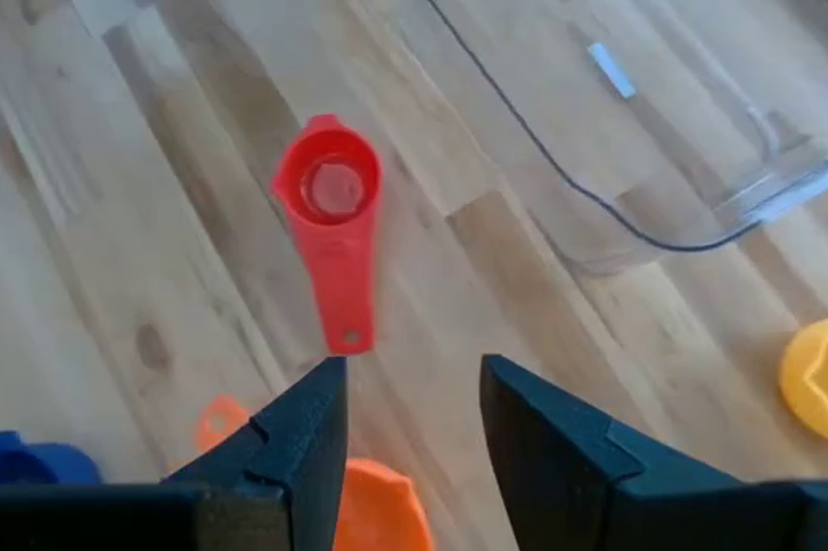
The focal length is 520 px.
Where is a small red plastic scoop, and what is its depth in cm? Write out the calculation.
Position in the image: (328, 223)
Opposite edges: (327, 115), (327, 347)
Apparent span = 347 − 115 = 232 px
True span ≈ 13.7 cm
Depth = focal length × true span ÷ apparent span = 520 × 13.7 ÷ 232 = 30.7 cm
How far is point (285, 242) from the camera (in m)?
0.33
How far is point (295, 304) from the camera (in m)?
0.32
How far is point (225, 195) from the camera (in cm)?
33.8
